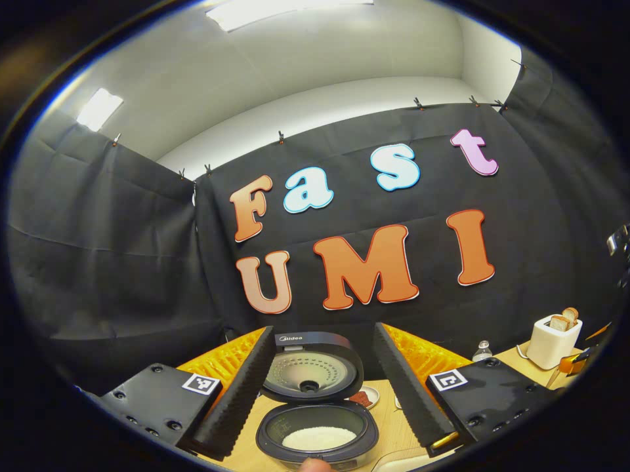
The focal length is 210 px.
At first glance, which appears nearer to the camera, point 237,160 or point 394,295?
point 394,295

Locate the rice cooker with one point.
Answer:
(317, 429)

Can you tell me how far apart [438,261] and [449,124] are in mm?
724

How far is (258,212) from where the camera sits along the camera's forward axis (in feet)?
3.200

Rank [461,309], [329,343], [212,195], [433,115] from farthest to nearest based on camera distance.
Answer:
[212,195] > [433,115] > [461,309] > [329,343]

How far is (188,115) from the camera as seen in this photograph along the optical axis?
4.708ft

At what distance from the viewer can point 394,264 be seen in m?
0.684

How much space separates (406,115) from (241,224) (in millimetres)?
1045

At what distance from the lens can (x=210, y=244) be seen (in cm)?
107.4

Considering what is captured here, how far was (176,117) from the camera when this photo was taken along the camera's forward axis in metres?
1.392

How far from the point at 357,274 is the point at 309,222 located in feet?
1.009

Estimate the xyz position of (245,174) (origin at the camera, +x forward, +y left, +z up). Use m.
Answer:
(1.087, 0.394, 0.391)

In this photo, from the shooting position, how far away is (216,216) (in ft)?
3.659

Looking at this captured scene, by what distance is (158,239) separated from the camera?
31.71 inches

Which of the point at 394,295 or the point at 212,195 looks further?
the point at 212,195

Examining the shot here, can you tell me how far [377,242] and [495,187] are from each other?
1.851 feet

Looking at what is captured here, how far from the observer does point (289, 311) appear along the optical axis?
81.7 centimetres

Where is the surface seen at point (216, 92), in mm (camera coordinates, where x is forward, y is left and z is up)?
(1318, 902, 1478)
